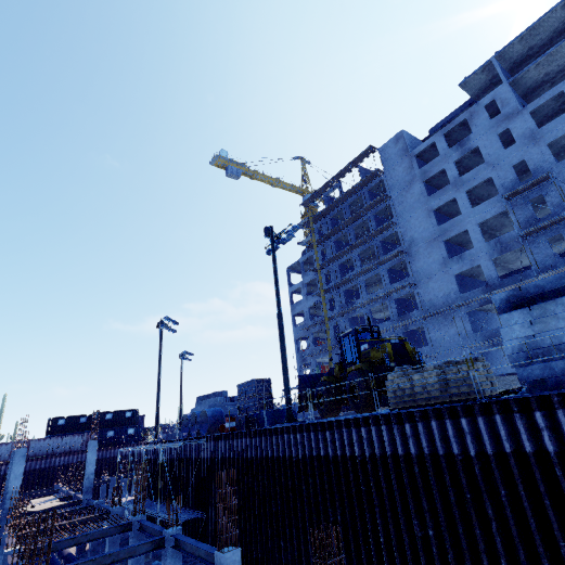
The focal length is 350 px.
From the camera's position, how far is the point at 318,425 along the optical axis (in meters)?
15.0

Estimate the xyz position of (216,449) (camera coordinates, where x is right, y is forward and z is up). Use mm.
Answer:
(-3886, 22224, -10030)

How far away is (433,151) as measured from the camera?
1616 inches

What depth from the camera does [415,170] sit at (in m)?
40.4

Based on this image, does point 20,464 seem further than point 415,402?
Yes

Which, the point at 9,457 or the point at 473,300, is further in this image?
the point at 9,457

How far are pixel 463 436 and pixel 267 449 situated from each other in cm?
1063

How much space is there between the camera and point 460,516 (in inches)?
387

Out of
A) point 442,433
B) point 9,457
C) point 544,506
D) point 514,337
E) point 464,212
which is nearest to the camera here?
point 544,506

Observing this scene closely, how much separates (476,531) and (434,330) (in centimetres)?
2922

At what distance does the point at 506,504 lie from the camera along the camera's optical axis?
8.86m

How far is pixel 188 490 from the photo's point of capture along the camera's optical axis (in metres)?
24.8

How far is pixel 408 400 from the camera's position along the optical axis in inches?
503

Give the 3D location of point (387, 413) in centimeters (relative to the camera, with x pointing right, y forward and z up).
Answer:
(379, 1248, -462)

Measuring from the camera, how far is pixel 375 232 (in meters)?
43.1

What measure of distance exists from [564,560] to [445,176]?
3928cm

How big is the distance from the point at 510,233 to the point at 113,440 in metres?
58.2

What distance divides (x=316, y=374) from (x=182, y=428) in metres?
12.3

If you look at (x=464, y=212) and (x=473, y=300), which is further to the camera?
(x=464, y=212)

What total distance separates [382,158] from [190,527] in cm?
4331

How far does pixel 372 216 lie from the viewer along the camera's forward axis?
45.5 meters

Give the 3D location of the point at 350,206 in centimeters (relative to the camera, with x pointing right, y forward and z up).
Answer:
(1054, 5133, 1163)

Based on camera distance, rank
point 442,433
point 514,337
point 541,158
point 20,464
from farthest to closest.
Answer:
point 541,158
point 20,464
point 442,433
point 514,337
